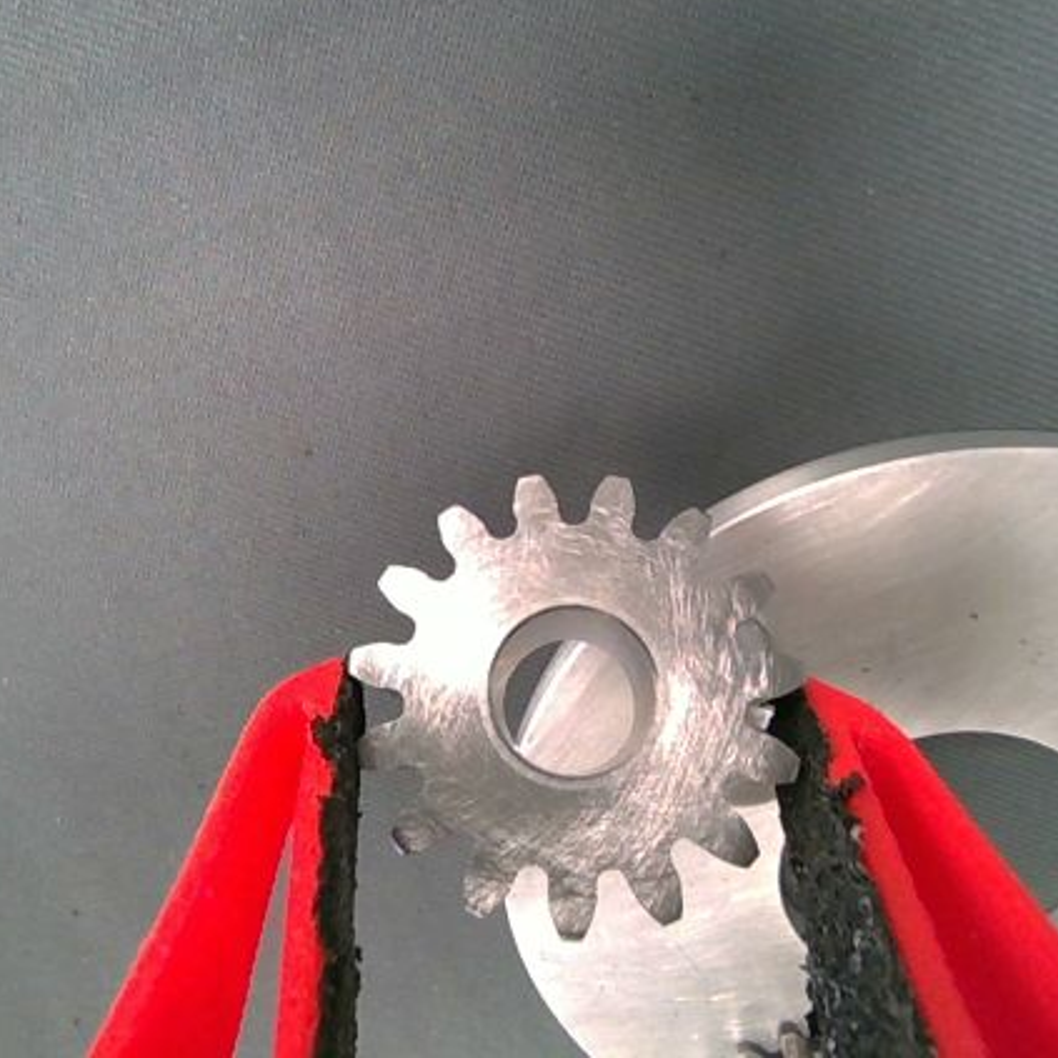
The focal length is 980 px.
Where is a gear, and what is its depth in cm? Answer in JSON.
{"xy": [689, 639], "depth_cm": 8.5}
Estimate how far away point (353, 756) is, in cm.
8.4
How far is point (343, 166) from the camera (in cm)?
12.4
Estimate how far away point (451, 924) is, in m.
0.165
